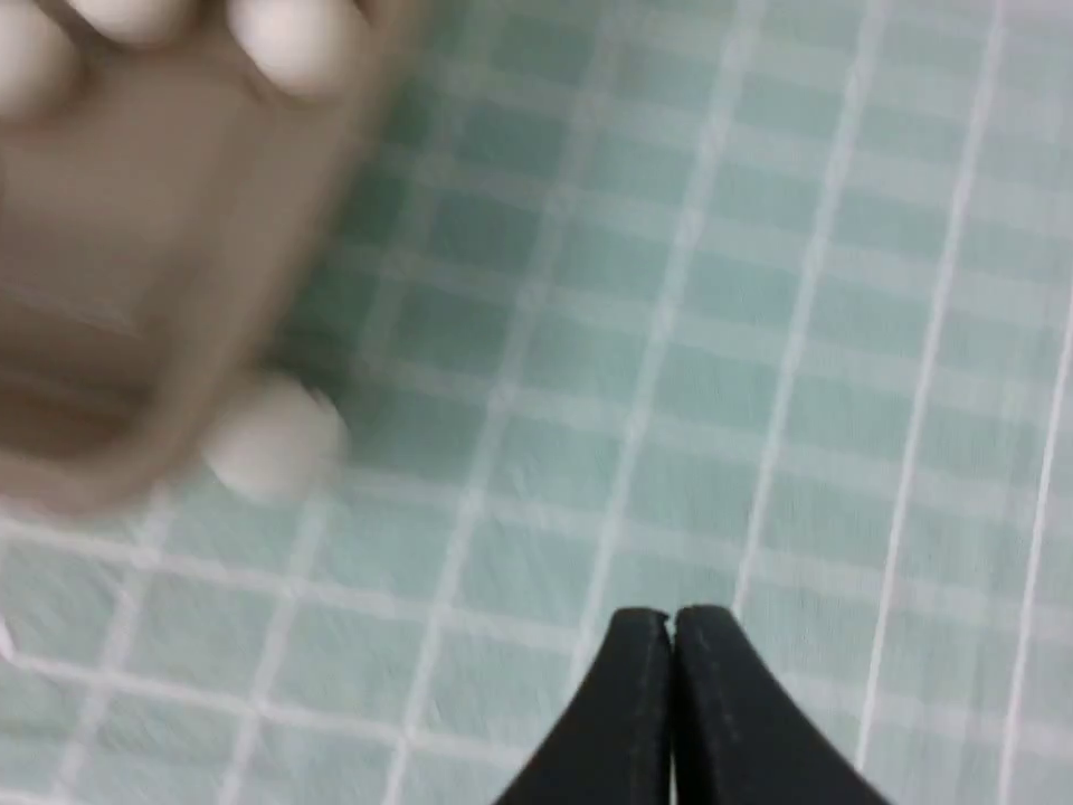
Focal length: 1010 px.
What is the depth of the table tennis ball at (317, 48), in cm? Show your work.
Actual size ≈ 4.1 cm
Edges: (241, 48), (360, 48)
Size in the image = 360 - 241 = 119 px
Depth = focal length × actual size / size in the image = 1010 × 4.1 / 119 = 34.8 cm
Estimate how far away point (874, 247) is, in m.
0.368
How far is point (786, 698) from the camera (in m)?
0.093
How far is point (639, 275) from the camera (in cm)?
35.9
